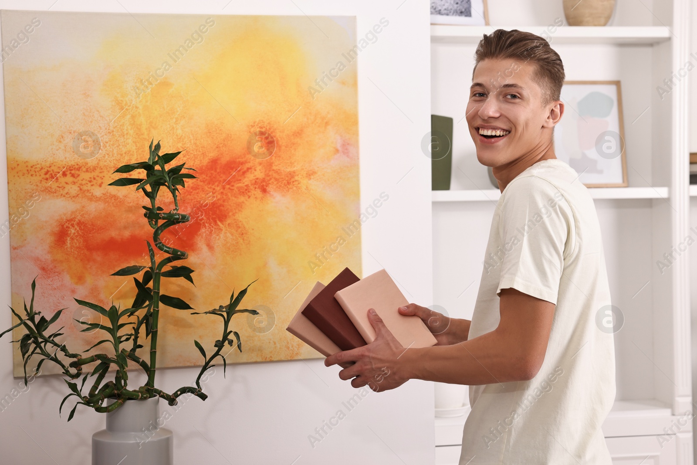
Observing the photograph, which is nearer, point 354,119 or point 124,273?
point 124,273

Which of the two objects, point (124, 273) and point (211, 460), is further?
point (211, 460)

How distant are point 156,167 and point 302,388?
817 mm

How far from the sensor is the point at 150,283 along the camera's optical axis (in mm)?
1641

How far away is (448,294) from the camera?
80.1 inches

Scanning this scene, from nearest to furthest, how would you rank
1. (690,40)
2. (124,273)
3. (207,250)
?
1. (124,273)
2. (207,250)
3. (690,40)

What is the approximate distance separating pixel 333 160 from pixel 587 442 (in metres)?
1.07

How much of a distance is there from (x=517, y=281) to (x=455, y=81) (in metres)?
1.36

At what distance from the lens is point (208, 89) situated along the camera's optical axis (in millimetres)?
1619

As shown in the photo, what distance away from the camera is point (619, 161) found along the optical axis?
2.05 m

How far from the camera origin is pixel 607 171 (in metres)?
2.04

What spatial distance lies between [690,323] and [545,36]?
1202mm

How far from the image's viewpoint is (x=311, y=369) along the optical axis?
1.70 m

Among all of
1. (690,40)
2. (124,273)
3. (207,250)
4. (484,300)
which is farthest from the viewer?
(690,40)

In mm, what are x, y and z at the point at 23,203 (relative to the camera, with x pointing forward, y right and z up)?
(1550, -942, 85)

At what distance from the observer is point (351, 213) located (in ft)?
5.53

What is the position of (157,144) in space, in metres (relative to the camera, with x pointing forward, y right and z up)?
(1.30, -0.46, 0.21)

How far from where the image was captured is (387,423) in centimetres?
173

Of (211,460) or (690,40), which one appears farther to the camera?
(690,40)

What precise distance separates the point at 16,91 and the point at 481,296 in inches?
56.1

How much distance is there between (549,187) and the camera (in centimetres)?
86

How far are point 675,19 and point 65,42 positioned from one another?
80.1 inches

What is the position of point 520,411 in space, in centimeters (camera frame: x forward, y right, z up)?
(91, 29, -31)
